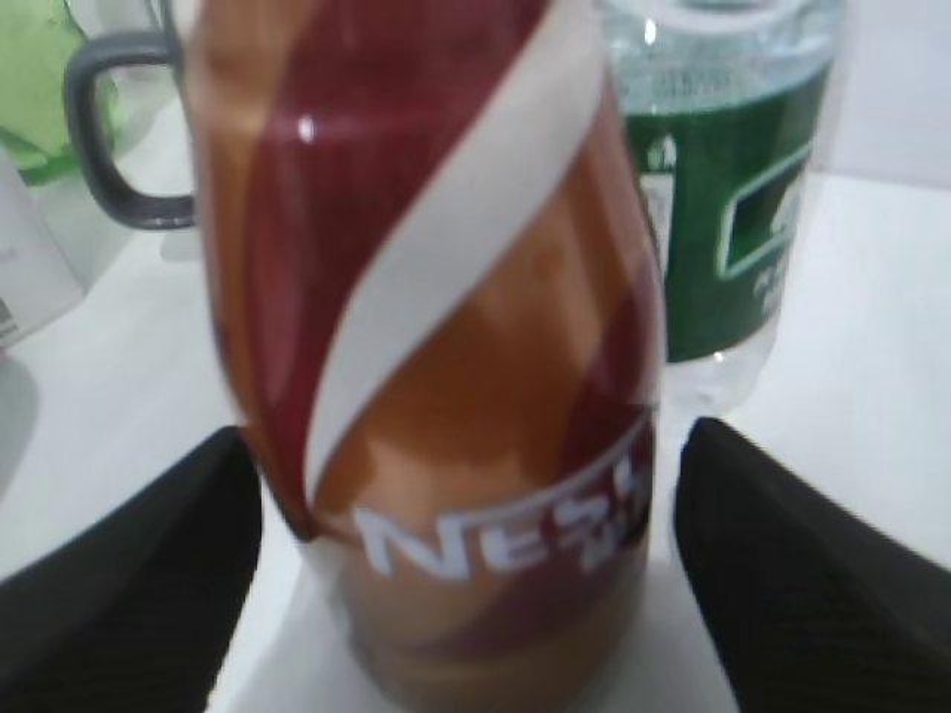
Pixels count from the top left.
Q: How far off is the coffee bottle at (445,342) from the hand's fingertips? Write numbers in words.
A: two inches
